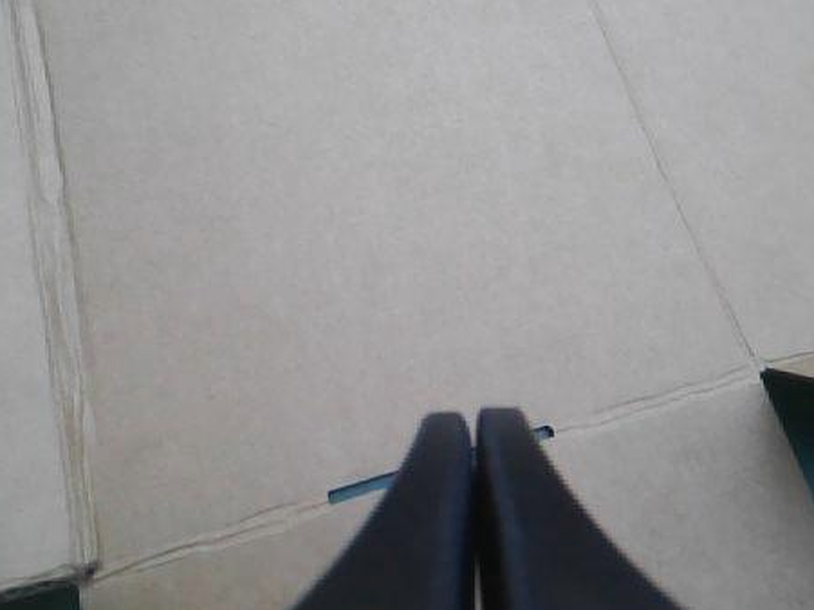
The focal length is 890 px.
Operator: right of the claw: the box at pixel (365,179)? Write 1 for yes and 0 for no.
Robot: 0
Operator: How much farther forward along the approach axis is the box at pixel (365,179) than the fingertips (centimeters)?
Robot: 14.3 centimetres.
